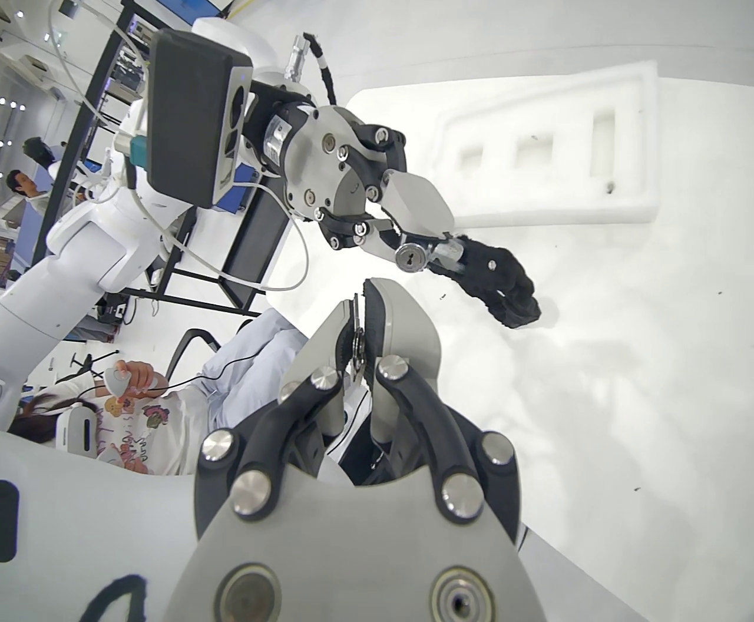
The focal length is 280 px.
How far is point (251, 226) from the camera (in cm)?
130.5
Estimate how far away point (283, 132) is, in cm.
19.7
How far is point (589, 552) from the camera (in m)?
0.29
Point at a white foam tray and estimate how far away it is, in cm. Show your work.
Position in the image: (559, 171)
Endpoints: (430, 148), (656, 141)
Apparent size = sqrt((656 - 430)^2 + (148 - 141)^2) = 226 px
Actual size: about 31.2 cm
Distance from the camera = focal length * actual size / apparent size = 280 * 31.2 / 226 = 38.7 cm
